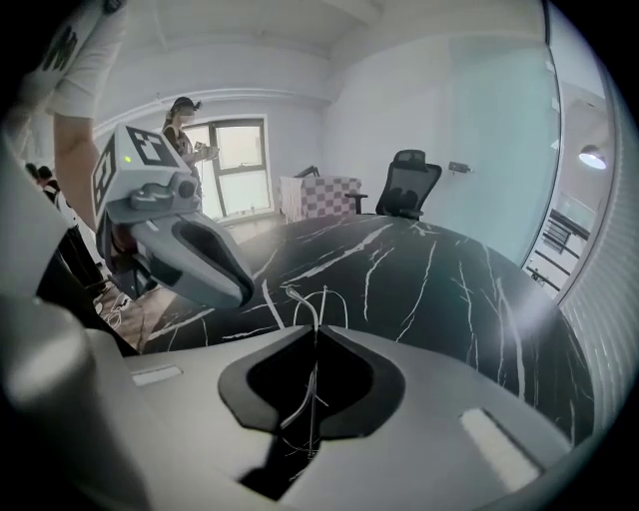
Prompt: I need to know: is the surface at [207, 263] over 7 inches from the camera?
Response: No.

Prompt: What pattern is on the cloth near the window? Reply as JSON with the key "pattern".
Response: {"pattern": "checked"}

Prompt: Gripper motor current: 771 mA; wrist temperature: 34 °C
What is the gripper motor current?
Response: 771 mA

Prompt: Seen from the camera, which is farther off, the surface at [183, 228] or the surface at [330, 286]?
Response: The surface at [330, 286].

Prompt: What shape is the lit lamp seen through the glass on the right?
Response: A rounded dome

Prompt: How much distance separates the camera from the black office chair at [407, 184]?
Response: Approximately 45.6 inches.

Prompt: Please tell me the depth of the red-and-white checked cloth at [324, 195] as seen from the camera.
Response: Approximately 52.4 inches.

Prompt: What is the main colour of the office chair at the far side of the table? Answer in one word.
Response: Black

